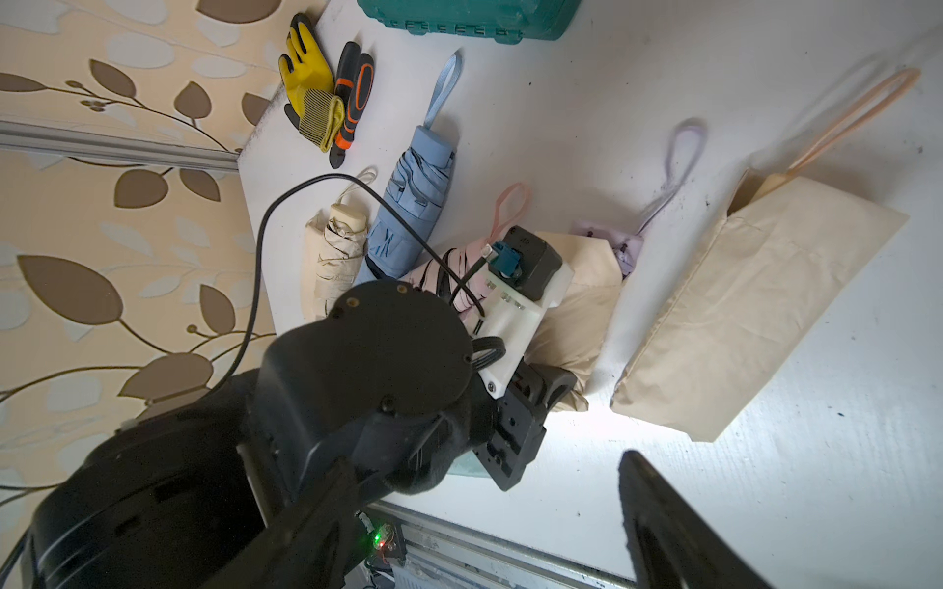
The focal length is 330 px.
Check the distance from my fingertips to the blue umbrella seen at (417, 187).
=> 313 mm.
